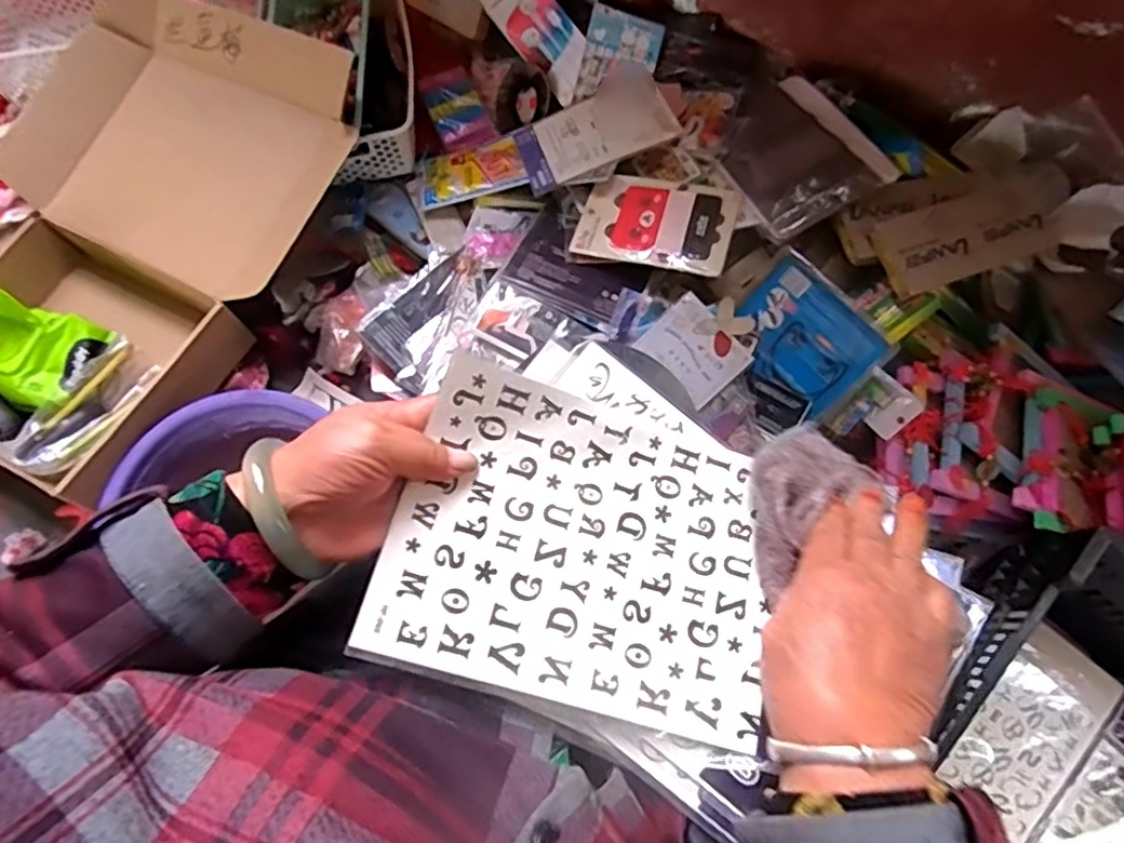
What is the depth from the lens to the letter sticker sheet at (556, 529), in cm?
36.7
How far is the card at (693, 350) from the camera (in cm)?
75.3
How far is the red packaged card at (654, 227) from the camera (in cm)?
80.4
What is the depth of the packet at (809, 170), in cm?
80.2
